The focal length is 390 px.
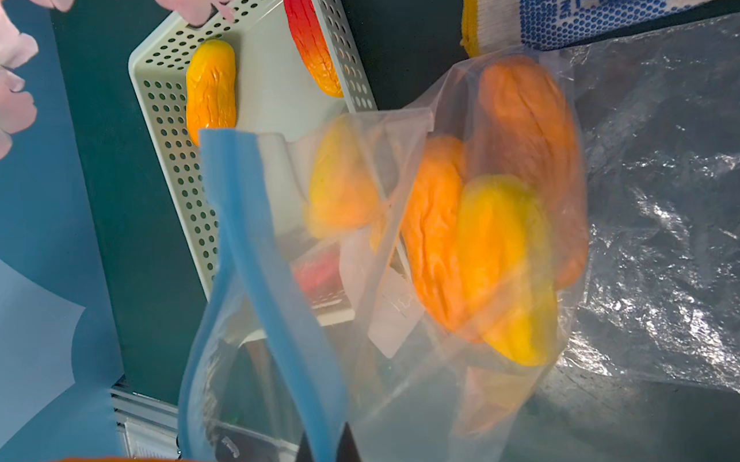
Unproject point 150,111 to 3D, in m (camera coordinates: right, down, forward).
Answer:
(-0.260, -0.131, 0.424)

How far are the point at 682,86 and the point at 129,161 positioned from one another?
2.173ft

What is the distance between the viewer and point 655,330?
35.3 cm

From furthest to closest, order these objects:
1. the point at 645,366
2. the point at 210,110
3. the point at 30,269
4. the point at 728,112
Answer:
the point at 30,269 > the point at 210,110 > the point at 645,366 > the point at 728,112

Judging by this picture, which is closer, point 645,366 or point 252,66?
point 645,366

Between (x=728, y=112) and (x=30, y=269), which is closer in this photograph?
(x=728, y=112)

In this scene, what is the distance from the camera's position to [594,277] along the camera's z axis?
1.183ft

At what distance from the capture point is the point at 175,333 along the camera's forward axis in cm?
60.8

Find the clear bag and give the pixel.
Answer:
[422,265]

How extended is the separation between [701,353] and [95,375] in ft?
2.818

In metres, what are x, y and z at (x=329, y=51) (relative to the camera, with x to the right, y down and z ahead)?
(-0.037, -0.144, 0.331)

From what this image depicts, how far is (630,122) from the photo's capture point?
12.98 inches

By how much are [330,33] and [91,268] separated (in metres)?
0.621

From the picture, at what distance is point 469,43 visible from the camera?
347mm

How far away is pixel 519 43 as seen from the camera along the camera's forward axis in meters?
0.338

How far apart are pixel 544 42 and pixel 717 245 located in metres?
0.192

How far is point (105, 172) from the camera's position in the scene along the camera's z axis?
1.973 ft

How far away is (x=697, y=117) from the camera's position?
0.316m
